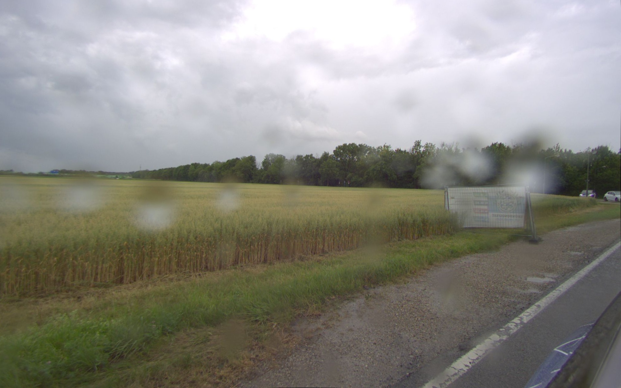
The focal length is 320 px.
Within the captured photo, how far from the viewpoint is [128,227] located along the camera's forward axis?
243 inches

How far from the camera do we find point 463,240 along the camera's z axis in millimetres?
10175

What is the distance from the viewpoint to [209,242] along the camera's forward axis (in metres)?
6.86

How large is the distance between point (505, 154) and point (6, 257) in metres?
87.6

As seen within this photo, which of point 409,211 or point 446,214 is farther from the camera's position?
point 446,214

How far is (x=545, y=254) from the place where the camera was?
821 centimetres

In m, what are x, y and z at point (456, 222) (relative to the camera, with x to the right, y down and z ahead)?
(6.25, 1.31, 13.37)

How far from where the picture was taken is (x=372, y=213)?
10.6 m

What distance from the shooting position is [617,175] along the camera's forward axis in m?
64.0

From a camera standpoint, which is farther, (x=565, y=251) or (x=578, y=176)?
(x=578, y=176)

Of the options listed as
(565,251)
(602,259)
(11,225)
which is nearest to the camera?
(11,225)

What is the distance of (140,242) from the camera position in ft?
20.0

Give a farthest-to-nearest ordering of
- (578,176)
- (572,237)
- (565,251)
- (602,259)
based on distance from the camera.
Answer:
(578,176) > (572,237) > (565,251) > (602,259)

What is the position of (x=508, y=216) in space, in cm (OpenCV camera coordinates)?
(877, 107, 1391)

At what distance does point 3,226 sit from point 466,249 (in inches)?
418

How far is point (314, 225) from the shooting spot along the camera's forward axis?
8479mm

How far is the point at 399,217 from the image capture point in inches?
459

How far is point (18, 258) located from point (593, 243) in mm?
14071

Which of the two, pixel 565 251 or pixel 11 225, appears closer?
pixel 11 225

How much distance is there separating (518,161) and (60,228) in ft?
279

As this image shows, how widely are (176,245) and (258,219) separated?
206 cm

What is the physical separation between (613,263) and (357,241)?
5732mm

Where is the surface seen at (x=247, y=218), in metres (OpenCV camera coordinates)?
(-1.48, 0.67, 8.01)
